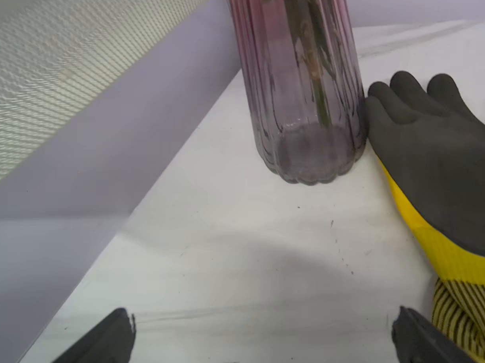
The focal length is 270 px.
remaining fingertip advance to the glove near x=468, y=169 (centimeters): 10.5
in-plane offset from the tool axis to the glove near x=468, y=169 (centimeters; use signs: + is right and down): [+14.0, -0.6]
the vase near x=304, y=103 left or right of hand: right
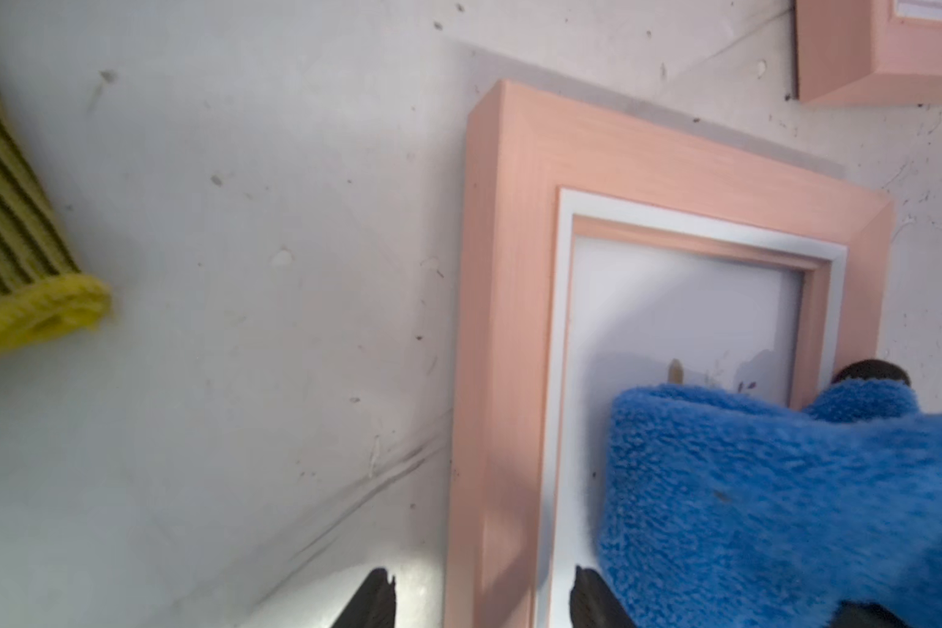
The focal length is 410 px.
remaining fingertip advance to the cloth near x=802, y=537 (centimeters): 0.6
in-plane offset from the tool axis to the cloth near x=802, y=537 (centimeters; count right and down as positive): [+7.2, -1.0]
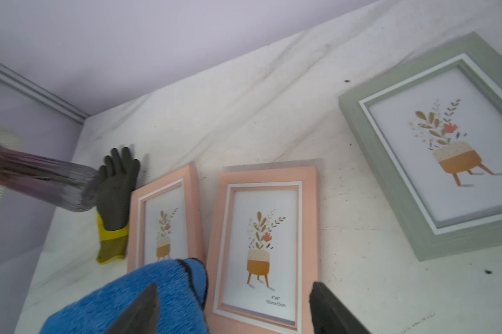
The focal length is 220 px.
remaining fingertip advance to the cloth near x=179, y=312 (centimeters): 4.4
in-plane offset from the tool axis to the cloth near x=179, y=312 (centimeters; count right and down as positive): [-4.2, +7.7]
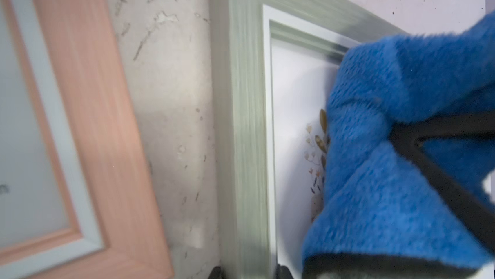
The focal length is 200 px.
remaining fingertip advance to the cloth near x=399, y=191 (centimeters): 0.8
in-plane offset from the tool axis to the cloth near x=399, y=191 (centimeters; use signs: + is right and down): [+6.3, -4.1]
